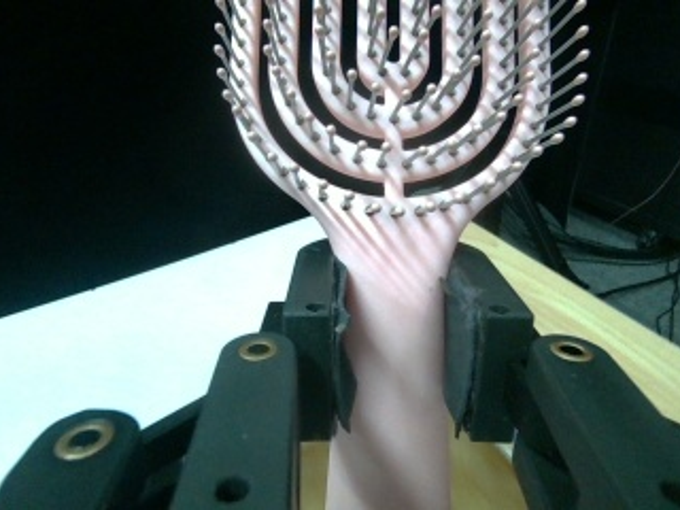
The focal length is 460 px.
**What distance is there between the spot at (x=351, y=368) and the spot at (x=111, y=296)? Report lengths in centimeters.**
Close to 33.8 cm.

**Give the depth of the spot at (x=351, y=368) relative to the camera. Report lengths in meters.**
0.093 m.

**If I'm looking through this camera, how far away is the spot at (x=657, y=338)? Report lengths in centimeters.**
It's about 31.4 cm away.

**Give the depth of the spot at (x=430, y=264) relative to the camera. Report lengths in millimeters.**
It's 92 mm away.

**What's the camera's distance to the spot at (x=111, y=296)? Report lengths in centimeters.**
The depth is 37.4 cm.

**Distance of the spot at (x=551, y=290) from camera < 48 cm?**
Yes.

